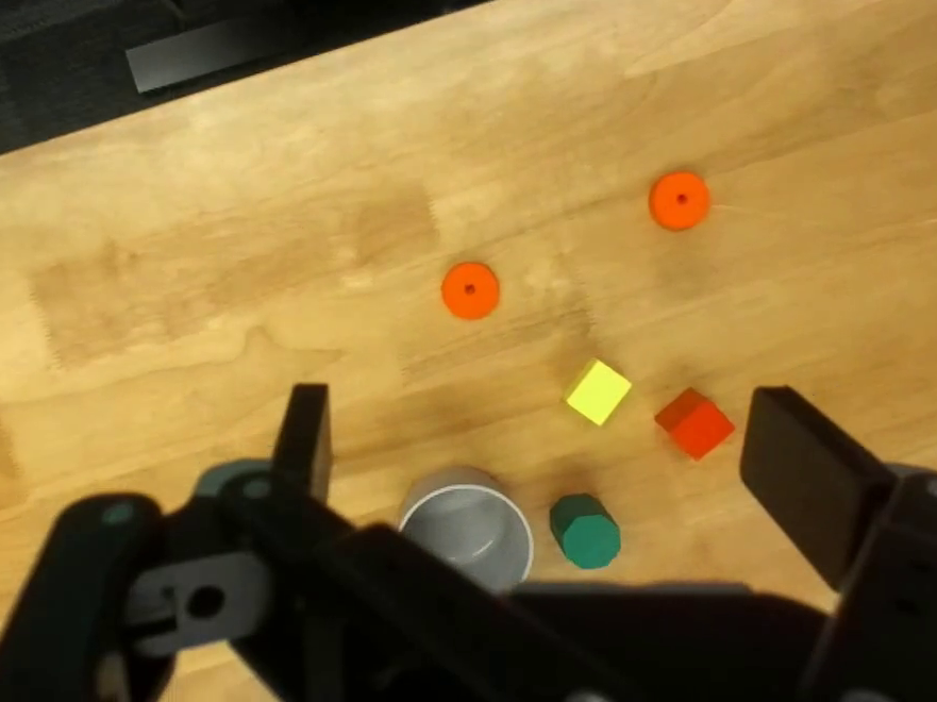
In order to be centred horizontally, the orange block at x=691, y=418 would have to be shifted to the left.
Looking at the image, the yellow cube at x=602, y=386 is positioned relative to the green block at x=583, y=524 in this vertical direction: up.
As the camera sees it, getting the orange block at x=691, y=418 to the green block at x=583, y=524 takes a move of 69 mm to the left, 69 mm down and 3 mm forward.
